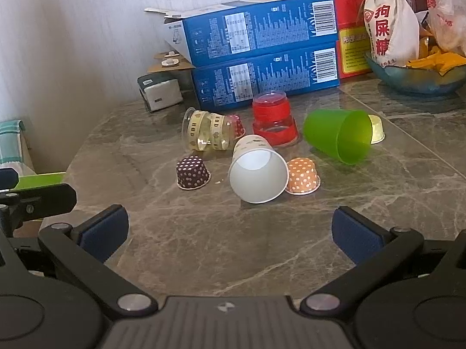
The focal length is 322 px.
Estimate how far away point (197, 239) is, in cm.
34.8
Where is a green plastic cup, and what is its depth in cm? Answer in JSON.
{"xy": [338, 135], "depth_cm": 38.6}
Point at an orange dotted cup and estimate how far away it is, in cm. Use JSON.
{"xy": [303, 176], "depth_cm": 37.6}
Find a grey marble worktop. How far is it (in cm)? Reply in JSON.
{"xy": [407, 181], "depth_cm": 35.2}
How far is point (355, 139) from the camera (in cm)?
41.3
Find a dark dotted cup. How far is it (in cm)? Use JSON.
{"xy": [193, 172], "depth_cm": 43.5}
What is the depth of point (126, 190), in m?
0.469
